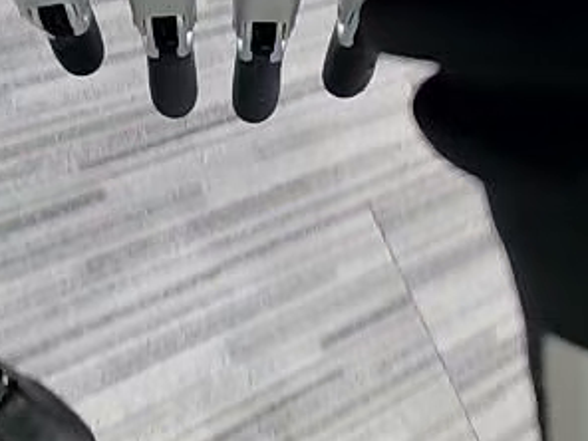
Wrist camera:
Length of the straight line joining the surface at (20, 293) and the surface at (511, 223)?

50.8 cm

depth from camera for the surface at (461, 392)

66.0 cm

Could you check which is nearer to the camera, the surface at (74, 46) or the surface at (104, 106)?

The surface at (74, 46)

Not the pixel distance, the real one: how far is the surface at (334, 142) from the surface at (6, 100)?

32.8 cm

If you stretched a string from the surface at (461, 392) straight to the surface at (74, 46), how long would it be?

59.8 cm

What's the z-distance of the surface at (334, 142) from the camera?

65.4 cm

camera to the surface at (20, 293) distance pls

50.5 cm

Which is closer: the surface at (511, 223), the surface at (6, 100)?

The surface at (511, 223)

